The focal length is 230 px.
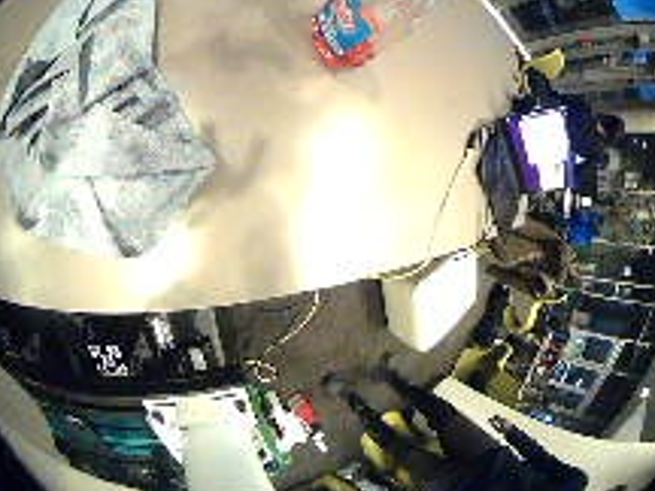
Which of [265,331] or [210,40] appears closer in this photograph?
[210,40]

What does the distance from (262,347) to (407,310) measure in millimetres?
757

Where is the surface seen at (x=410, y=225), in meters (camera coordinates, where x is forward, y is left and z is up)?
(0.420, -0.159, 0.035)

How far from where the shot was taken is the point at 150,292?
0.237m

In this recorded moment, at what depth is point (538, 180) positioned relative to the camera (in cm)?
62.8

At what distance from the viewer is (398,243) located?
412 mm

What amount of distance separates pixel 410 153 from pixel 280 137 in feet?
0.815

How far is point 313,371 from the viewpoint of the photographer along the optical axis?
1.301m

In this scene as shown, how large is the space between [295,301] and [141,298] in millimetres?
933

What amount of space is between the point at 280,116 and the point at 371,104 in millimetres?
161

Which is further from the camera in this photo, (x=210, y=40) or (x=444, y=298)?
(x=444, y=298)

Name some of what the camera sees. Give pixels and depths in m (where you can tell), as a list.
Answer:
- table (329, 186): 0.321 m
- cloth (92, 110)

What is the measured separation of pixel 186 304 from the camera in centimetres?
26.3

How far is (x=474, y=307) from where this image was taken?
2.198m

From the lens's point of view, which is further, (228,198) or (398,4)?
(228,198)

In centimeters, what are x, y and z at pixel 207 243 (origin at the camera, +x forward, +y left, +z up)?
(26.1, 14.4, -0.2)

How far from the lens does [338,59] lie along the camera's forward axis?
0.811 feet

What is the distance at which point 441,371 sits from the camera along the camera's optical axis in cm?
216.3
